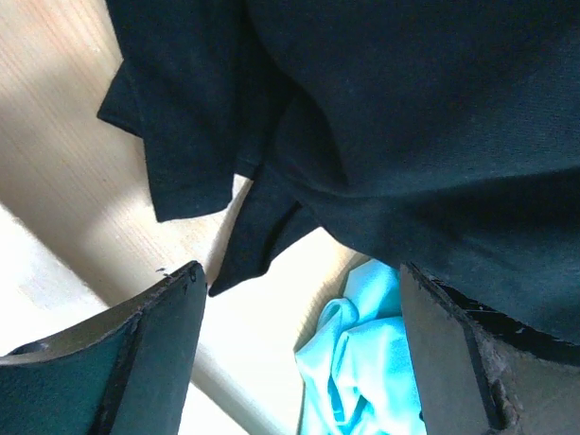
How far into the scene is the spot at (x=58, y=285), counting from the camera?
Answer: Somewhere near 0.138m.
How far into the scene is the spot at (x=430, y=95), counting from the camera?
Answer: Somewhere near 0.112m.
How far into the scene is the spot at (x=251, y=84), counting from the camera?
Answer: Somewhere near 0.219m.
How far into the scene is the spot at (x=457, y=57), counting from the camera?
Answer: Somewhere near 0.107m.
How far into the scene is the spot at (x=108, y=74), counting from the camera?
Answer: Somewhere near 0.181m.
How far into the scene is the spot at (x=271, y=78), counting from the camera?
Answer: Somewhere near 0.224m.
